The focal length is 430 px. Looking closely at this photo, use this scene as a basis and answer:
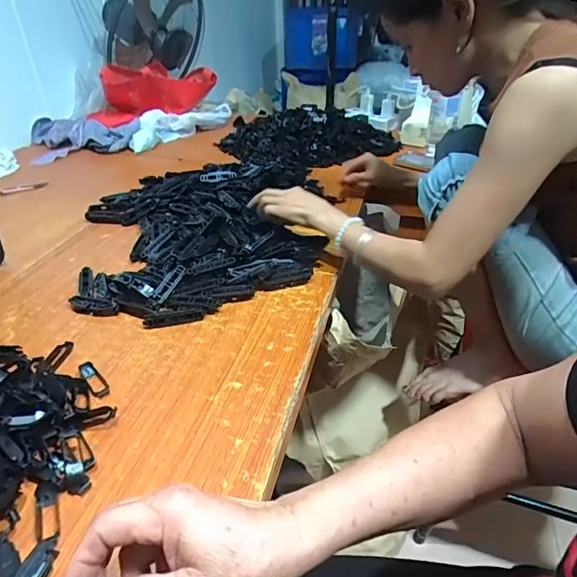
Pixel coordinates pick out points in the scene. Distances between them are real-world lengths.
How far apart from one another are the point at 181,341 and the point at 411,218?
71.7 centimetres

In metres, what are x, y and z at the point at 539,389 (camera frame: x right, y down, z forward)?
(0.182, 0.073, 0.316)

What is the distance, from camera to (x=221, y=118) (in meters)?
1.404

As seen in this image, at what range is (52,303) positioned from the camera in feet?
2.065

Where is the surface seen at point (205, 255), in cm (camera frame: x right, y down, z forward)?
(-13.0, -5.2, 67.5)

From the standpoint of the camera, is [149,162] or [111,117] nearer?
[149,162]

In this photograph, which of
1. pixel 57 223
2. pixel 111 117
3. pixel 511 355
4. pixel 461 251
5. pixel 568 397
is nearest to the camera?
pixel 568 397

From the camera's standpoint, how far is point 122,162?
1.129 m

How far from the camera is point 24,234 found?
801 millimetres

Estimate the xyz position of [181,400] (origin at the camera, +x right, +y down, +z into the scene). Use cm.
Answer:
(-11.8, 12.4, 48.2)

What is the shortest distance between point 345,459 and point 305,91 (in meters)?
2.218

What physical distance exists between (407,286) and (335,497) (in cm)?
35.1

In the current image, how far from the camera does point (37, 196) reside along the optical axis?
3.083 ft

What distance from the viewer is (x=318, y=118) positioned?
1.114 m

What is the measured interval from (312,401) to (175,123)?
874 millimetres

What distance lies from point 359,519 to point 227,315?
36.2cm

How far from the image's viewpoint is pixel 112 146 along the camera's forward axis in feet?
3.802

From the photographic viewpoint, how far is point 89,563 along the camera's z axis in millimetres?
248

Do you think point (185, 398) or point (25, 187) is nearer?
point (185, 398)

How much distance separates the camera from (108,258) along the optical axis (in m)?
0.731

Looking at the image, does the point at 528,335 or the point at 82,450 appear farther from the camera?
the point at 528,335

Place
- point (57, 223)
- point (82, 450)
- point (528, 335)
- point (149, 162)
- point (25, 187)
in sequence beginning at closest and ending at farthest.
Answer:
1. point (82, 450)
2. point (528, 335)
3. point (57, 223)
4. point (25, 187)
5. point (149, 162)

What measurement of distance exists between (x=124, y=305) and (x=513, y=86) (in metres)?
0.554
